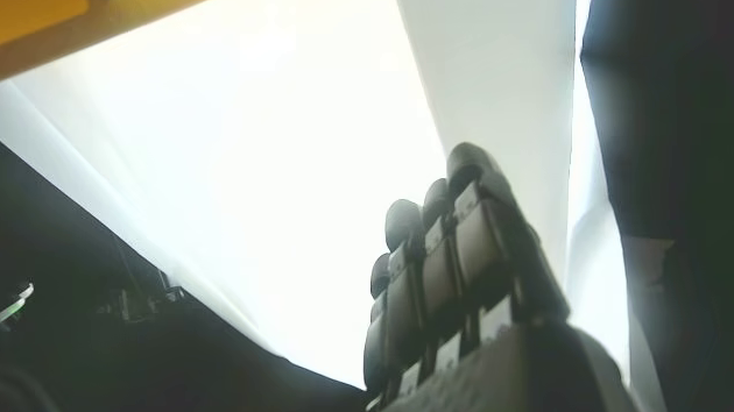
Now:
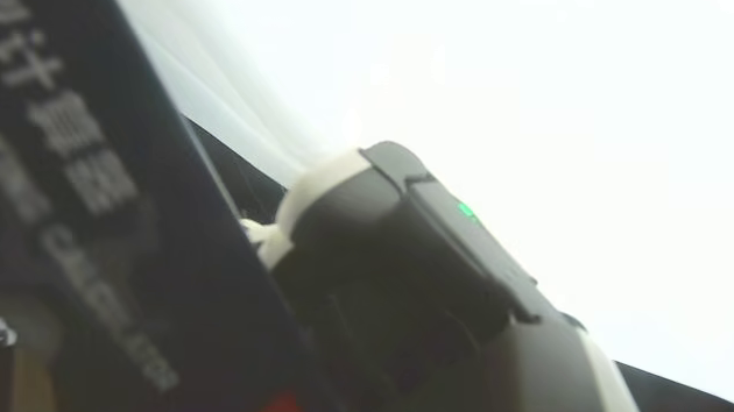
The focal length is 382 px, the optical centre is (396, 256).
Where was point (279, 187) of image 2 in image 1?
[157, 272]
